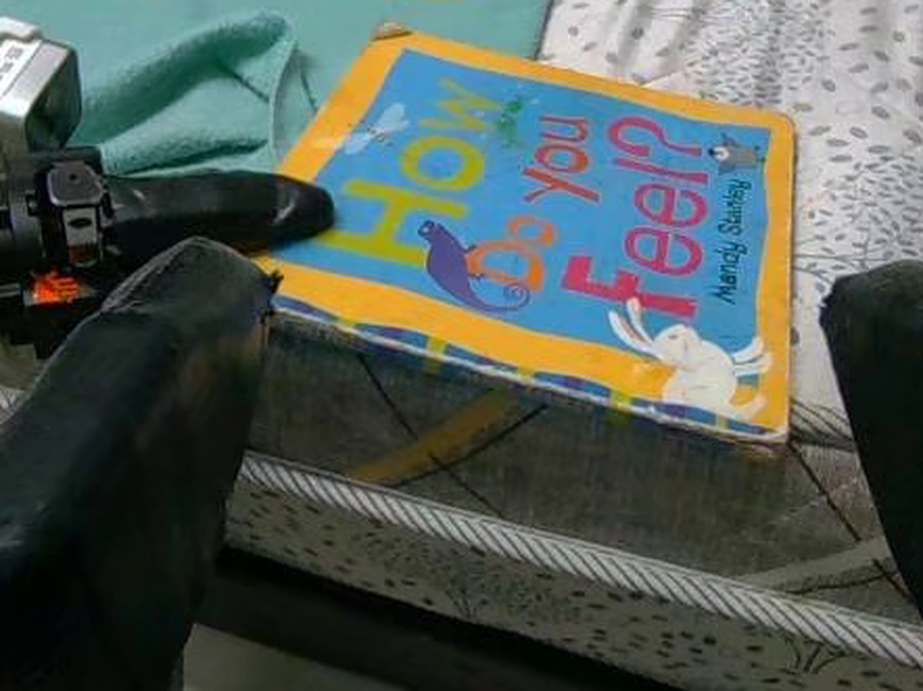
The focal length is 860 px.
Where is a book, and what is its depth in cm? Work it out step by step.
Location: (552, 230)
Edges: (280, 170), (788, 283)
Apparent span = sqrt((788 - 280)**2 + (283 - 170)**2) = 520 px
True span ~ 18.0 cm
Depth = focal length * true span / apparent span = 860 * 18.0 / 520 = 29.8 cm
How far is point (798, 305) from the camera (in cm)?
28.4
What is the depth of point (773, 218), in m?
0.305
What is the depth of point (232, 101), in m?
0.366
